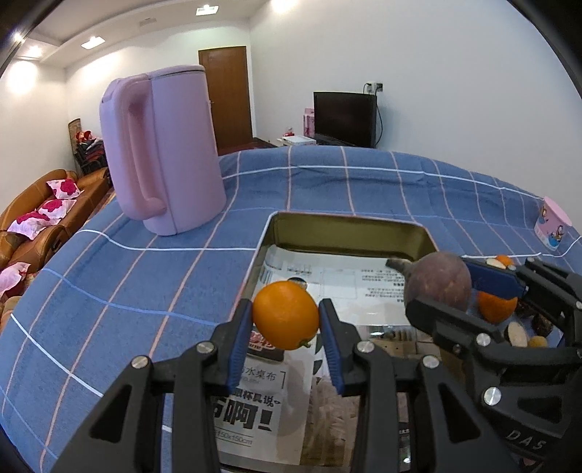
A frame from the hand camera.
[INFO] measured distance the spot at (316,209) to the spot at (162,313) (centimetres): 23
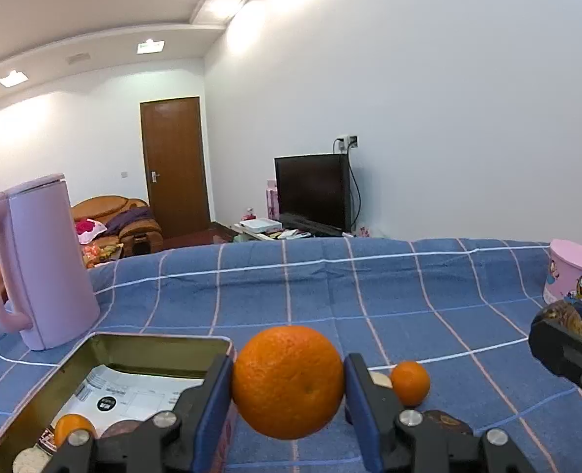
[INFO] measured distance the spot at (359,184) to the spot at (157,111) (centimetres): 343
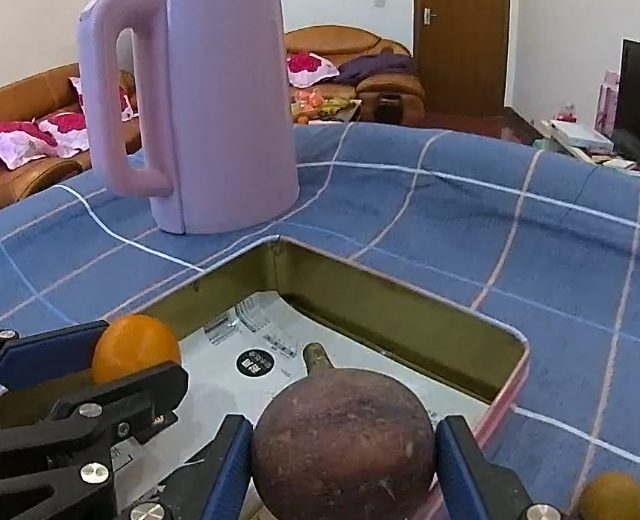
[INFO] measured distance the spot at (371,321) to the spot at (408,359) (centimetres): 3
